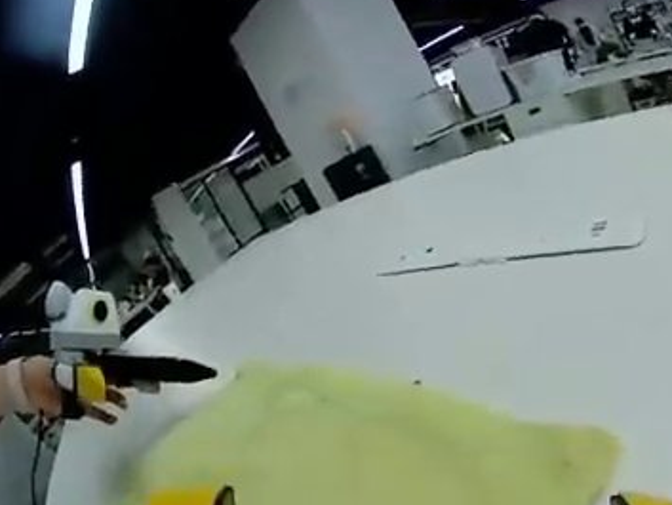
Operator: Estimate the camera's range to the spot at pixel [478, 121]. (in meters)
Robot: 2.205 m
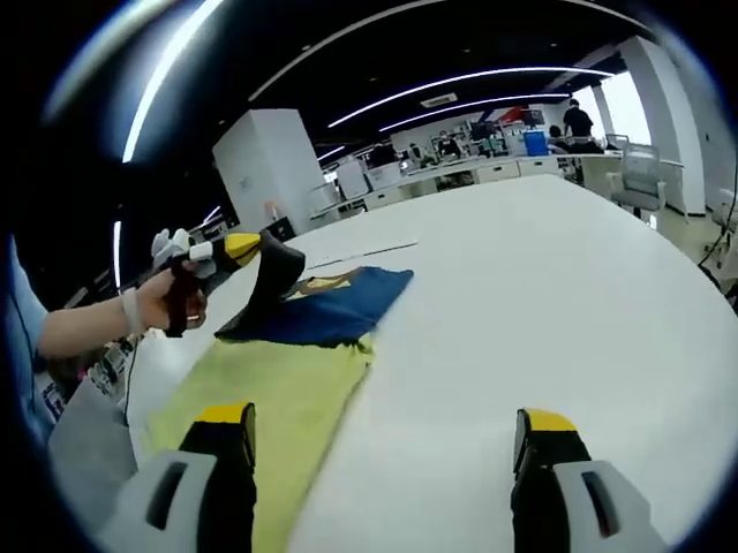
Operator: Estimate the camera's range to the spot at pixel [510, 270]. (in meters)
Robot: 0.253 m
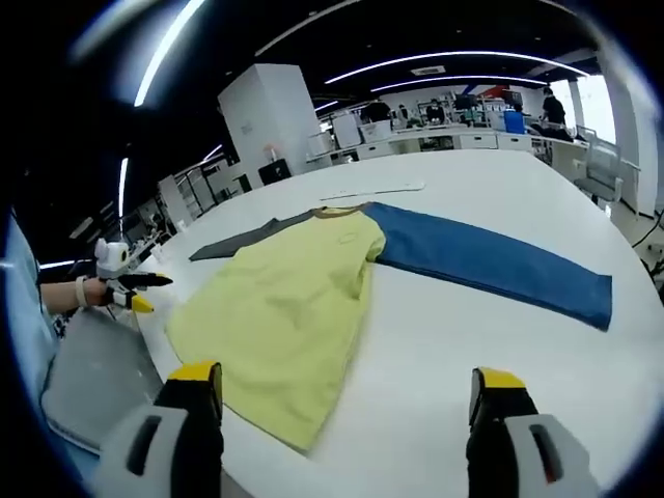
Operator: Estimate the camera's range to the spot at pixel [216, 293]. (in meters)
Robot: 0.332 m
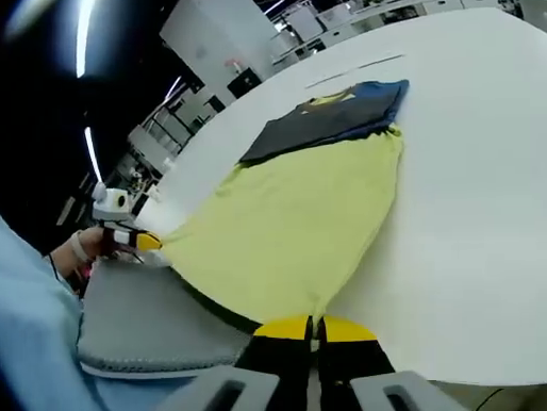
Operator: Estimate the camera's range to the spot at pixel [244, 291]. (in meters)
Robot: 0.195 m
